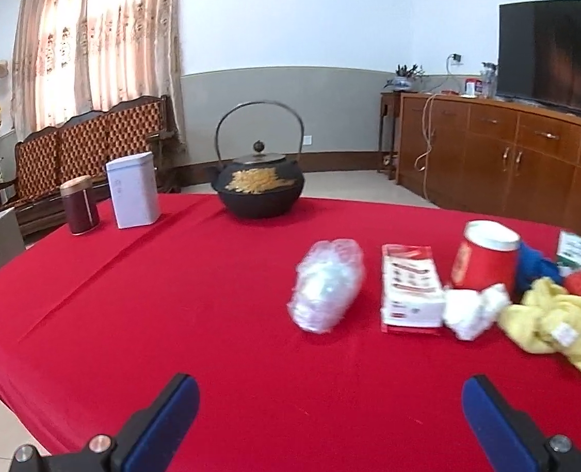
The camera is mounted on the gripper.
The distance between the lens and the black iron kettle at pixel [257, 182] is 18.7 inches.
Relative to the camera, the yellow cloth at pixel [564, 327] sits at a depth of 7.1 inches.
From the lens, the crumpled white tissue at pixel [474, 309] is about 8.6 inches away.
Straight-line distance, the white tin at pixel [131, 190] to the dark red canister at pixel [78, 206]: 5.5 inches.
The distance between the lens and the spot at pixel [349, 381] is 8.1 inches.
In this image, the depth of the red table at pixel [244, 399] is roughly 7.8 inches.
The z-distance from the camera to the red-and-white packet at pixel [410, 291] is 9.9 inches.
